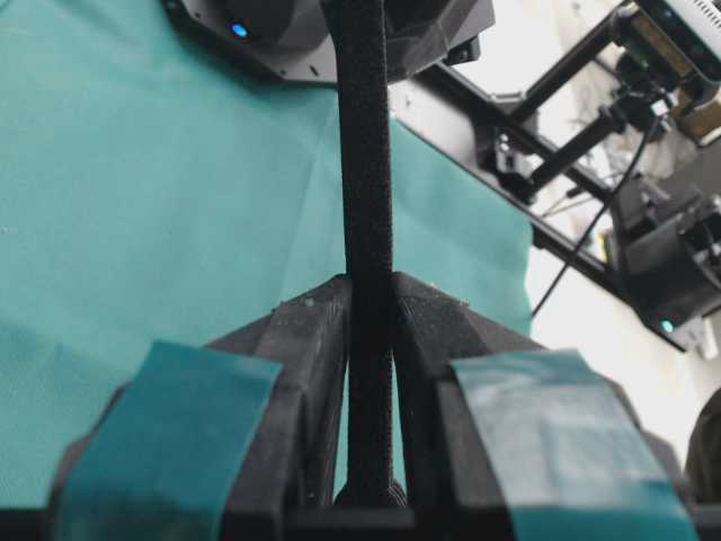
the point at (190,307) camera distance ... 44.3 cm
the point at (377,257) camera distance ... 15.2 cm
the point at (530,284) camera distance ... 79.5 cm
